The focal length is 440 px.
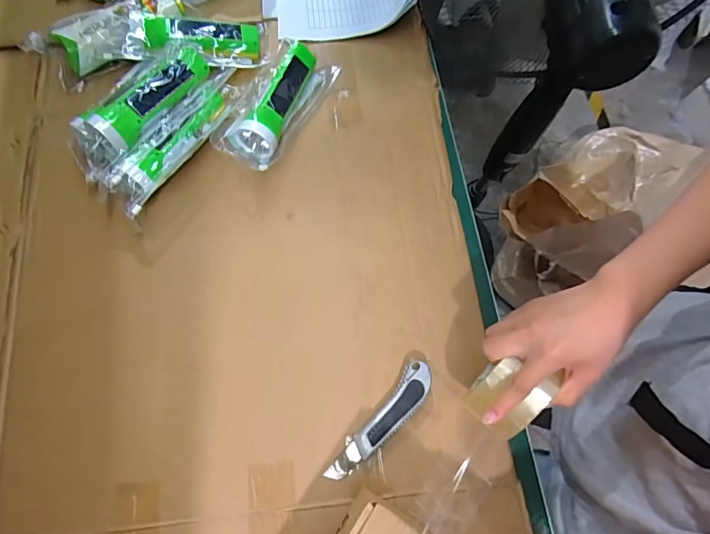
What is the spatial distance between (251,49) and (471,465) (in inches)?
24.00

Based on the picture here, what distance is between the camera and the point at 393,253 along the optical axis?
0.565 m

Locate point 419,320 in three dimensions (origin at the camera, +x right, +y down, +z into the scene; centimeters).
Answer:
(7.6, 6.4, 53.0)

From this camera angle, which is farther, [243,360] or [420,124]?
[420,124]

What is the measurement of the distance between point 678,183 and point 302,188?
0.810m

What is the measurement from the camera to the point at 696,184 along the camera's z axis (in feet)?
1.254

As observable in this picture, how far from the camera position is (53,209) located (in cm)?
54.2

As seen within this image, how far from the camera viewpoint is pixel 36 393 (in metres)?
0.483

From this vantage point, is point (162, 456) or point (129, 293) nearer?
point (162, 456)

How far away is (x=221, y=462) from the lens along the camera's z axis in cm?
47.1

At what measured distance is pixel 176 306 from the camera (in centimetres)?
52.3

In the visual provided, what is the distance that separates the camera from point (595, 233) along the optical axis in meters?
0.948

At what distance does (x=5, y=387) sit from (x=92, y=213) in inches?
8.79

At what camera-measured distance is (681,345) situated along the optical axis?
1.351 ft

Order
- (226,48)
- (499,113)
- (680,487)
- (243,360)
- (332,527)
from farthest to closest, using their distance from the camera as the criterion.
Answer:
1. (499,113)
2. (226,48)
3. (243,360)
4. (332,527)
5. (680,487)

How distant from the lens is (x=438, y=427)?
495mm

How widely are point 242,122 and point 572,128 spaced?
1.425m

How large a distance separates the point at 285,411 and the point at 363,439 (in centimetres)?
9.4

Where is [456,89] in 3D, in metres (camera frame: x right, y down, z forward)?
(0.351, -0.618, 1.551)

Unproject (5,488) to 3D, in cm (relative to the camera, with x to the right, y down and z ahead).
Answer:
(-37.4, 23.7, 44.7)

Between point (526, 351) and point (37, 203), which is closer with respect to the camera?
point (526, 351)

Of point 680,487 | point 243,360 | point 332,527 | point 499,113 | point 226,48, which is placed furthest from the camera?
point 499,113
